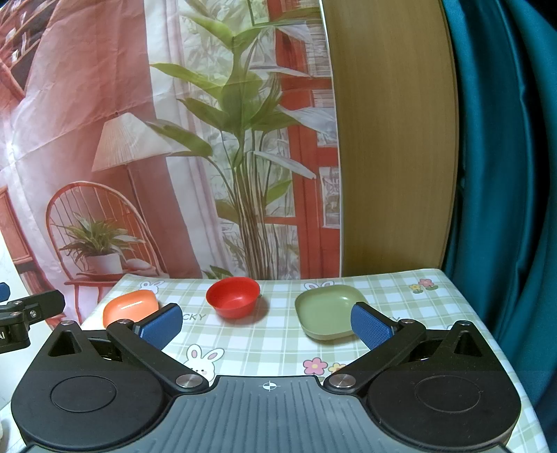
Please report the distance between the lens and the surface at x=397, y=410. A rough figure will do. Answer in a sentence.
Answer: The depth is 4 centimetres.
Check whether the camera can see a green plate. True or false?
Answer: true
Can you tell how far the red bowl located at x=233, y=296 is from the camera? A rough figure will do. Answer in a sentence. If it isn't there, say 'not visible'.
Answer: The depth is 61 centimetres.
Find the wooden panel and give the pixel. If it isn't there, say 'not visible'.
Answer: x=393, y=139
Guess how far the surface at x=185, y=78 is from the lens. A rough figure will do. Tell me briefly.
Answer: About 47 centimetres from the camera.
